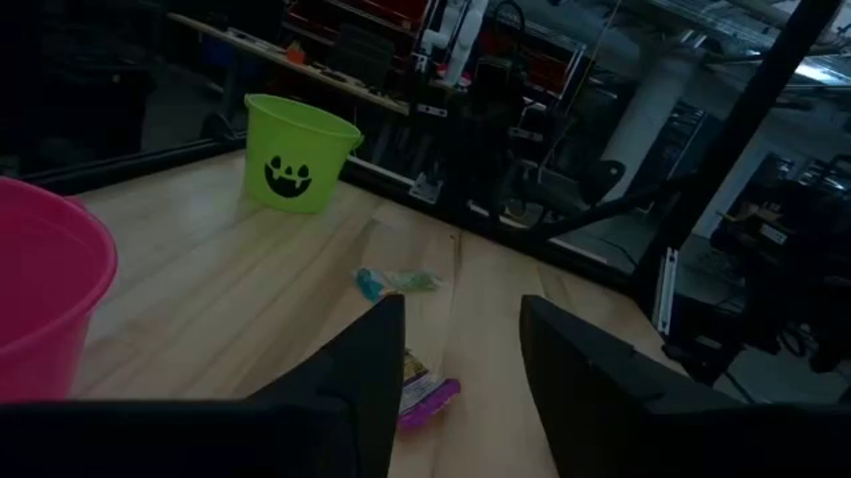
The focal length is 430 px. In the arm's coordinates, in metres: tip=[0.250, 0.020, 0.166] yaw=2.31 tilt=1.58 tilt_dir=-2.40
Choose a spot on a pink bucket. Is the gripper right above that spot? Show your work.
Pink bucket: at (57, 246)
Where the gripper would land: below the picture
Gap right in the picture ≈ -0.166 m
Gap up in the picture ≈ 0.091 m
Picture right, in the arm's axes = (cos(yaw), sin(yaw)) = (cos(2.31), sin(2.31)) = (-0.674, 0.739)
Picture up, in the arm's axes = (-sin(yaw), cos(yaw)) = (-0.739, -0.674)
Move = gap right × picture right + gap up × picture up = -0.166 × (-0.674, 0.739) + 0.091 × (-0.739, -0.674) = (0.045, -0.184) m
New position = tip + move = (0.250, 0.020) + (0.045, -0.184) = (0.295, -0.164) m
Length of the move = √(0.045² + (-0.184)²) = 0.189 m
Lined up (within 0.02 m)? 0.189 ≥ 0.02, so no
